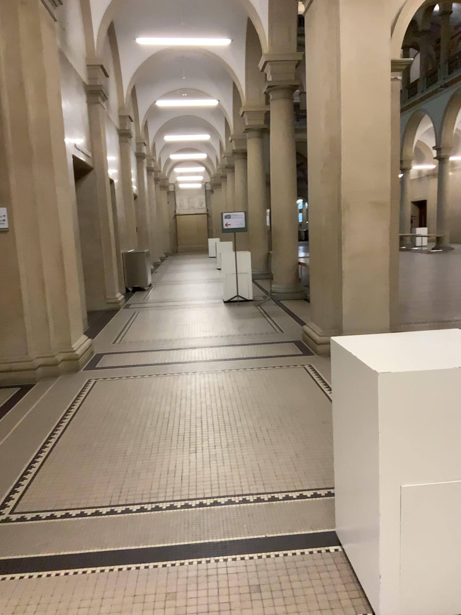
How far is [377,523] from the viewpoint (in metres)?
1.87

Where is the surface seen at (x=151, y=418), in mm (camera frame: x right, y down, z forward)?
(-648, 907, 4145)

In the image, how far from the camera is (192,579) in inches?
87.9

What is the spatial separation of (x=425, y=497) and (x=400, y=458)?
0.60ft

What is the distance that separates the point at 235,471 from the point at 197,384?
5.95ft

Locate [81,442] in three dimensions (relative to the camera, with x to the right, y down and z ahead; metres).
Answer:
(-1.09, 0.99, 3.74)

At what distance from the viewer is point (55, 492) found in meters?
3.03

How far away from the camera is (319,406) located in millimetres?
4297

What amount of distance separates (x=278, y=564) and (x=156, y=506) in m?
0.82

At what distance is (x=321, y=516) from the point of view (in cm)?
267

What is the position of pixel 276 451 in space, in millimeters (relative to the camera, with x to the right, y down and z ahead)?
(300, 980, 3447)

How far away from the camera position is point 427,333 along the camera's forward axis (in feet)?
7.52

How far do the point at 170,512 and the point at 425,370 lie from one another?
1.66 m

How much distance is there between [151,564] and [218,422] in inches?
66.1

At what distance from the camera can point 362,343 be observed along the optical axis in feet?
7.14

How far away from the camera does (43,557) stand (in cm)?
243

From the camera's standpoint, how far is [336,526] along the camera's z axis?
7.78ft
